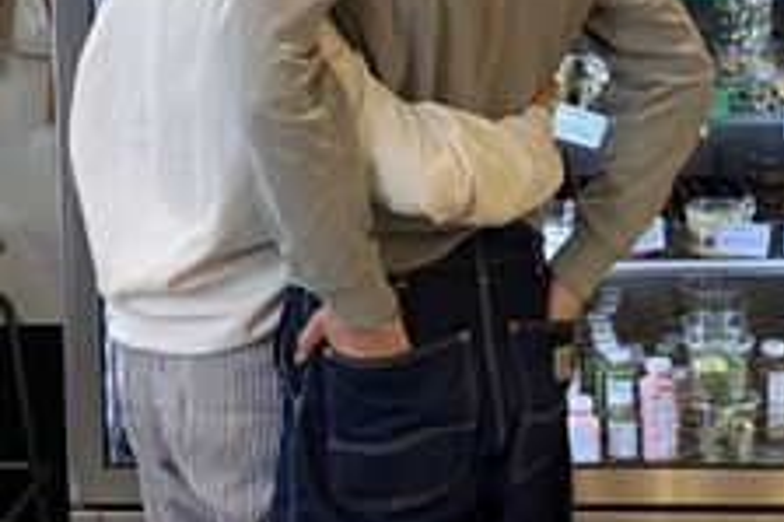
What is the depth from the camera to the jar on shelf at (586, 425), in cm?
317.2
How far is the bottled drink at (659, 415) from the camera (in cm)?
315.6
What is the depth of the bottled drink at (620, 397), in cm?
318.0
